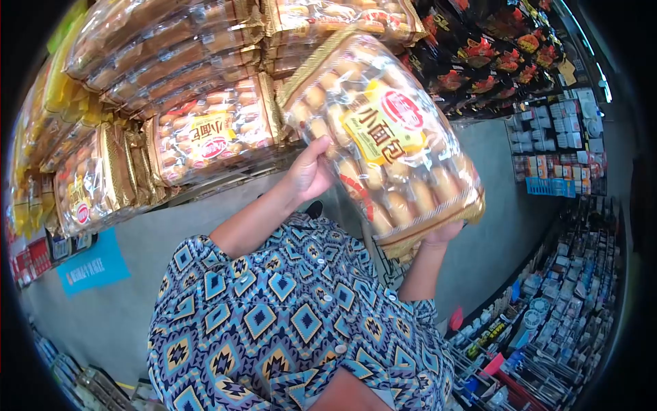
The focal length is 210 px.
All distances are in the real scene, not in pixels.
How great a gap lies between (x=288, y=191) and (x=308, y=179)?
4.0 cm

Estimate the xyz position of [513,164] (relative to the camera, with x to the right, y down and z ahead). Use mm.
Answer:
(2748, -596, 2113)

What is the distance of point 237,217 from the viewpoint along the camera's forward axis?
1.170 feet

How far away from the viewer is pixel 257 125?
0.426 m

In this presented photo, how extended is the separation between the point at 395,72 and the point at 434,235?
32.4cm

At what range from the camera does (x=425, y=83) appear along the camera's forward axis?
444 mm

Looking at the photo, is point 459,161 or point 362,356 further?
point 459,161

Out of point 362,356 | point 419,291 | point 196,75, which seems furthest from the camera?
point 419,291

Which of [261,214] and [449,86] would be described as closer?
[261,214]

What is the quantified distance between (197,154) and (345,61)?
0.364 metres

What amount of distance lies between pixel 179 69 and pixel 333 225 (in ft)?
1.931

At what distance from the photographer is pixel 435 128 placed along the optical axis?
234mm

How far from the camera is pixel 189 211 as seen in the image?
127.1cm

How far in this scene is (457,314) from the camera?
77.27 inches

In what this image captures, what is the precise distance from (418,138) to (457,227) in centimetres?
22.8

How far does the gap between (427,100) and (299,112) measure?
200 mm

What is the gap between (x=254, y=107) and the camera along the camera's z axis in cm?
41.9

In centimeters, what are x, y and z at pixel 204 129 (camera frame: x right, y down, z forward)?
(-27.2, -17.0, 39.3)

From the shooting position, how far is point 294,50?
34.7cm

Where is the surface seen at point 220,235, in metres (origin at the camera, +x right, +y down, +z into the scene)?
(-0.191, 0.056, 0.345)

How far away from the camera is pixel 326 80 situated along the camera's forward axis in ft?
0.921

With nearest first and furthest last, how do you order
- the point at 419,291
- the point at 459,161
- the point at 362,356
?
1. the point at 362,356
2. the point at 459,161
3. the point at 419,291

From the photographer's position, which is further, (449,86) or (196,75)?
(449,86)
